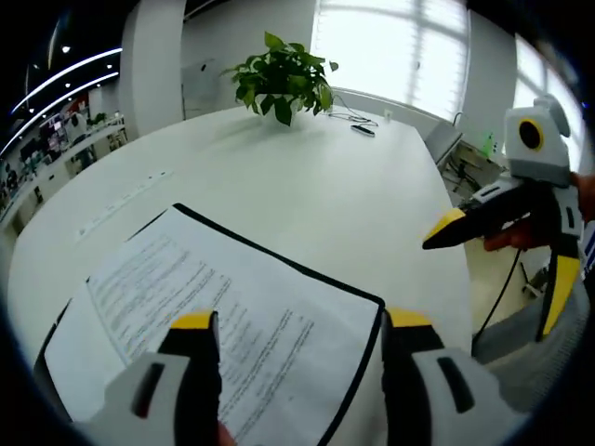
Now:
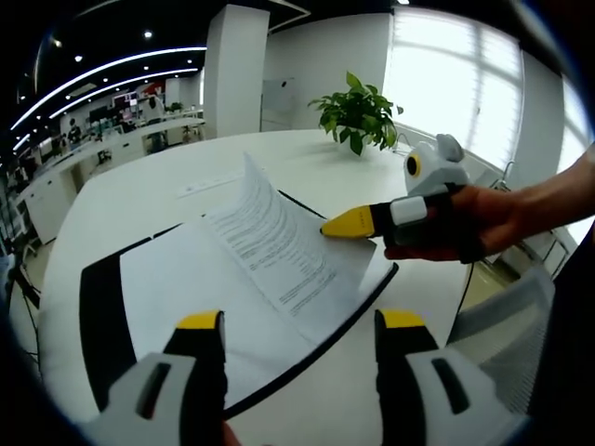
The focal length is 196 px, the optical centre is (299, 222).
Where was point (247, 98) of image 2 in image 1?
[166, 90]
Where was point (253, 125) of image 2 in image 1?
[175, 118]
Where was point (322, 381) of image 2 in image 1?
out of view
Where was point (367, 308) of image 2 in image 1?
[347, 401]
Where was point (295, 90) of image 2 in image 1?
[215, 72]
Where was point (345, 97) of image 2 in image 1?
[263, 59]
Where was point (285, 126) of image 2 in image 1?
[210, 112]
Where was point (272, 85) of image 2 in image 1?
[192, 72]
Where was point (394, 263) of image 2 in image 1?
[374, 297]
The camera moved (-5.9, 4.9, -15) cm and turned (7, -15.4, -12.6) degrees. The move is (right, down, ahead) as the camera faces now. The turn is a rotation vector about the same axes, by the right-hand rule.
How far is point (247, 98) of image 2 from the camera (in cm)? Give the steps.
Match in image 1: (166, 90)
Lens distortion: too large to triangulate
Estimated depth ≈ 241.0 cm
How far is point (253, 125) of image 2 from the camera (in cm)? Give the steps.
Match in image 1: (175, 118)
Lens distortion: too large to triangulate
Estimated depth ≈ 277.4 cm
